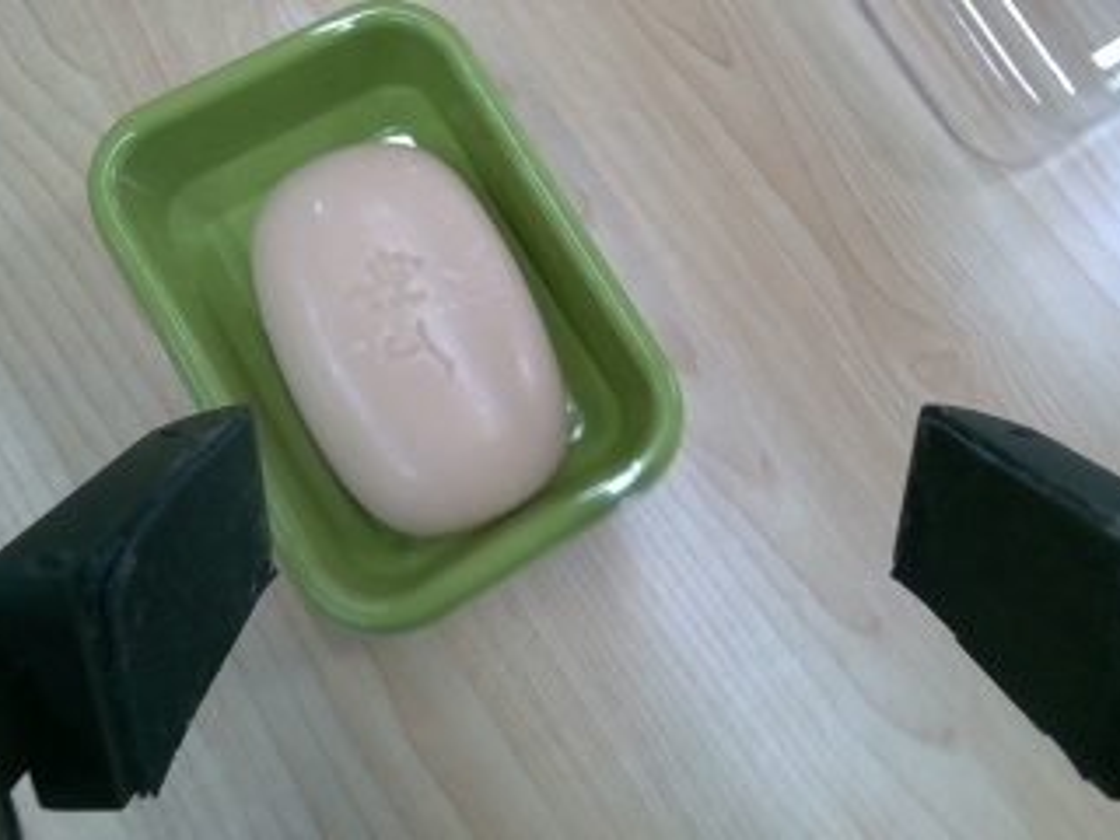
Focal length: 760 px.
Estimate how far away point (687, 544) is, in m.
0.196
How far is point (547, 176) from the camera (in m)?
0.172
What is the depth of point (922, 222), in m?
0.215
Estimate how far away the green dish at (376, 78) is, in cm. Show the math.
Actual span ≈ 12.9 cm
Opposite edges: (252, 55), (528, 563)
Span in pixels = √((528 − 252)² + (563 − 55)²) = 578 px
Distance from the camera = focal length × actual span / span in pixels = 760 × 12.9 / 578 = 17.0 cm
